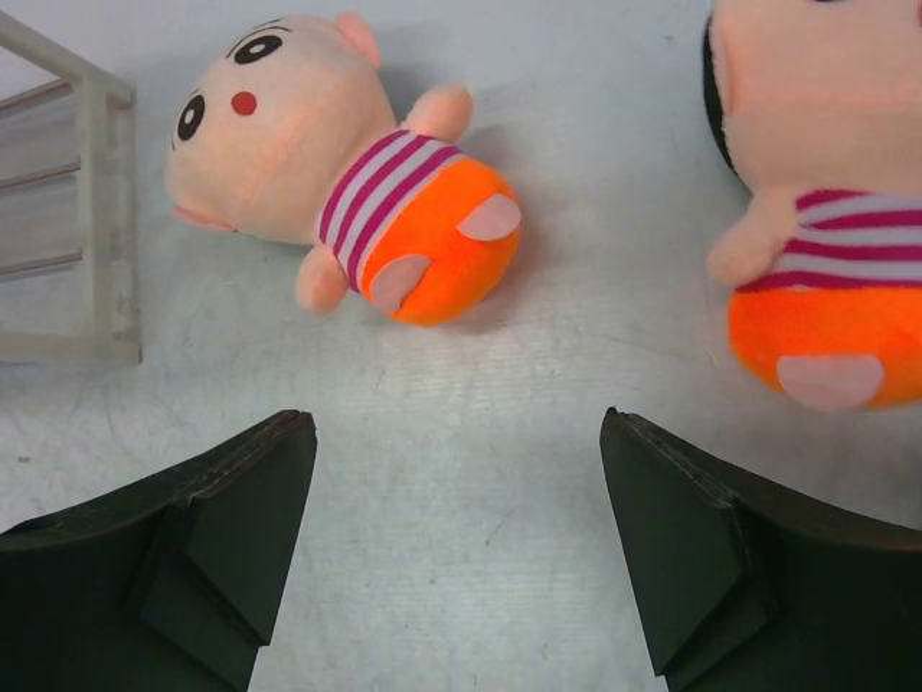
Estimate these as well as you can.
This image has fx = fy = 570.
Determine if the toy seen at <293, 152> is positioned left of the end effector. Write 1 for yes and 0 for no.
1

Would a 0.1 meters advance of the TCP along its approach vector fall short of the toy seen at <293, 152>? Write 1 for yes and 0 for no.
1

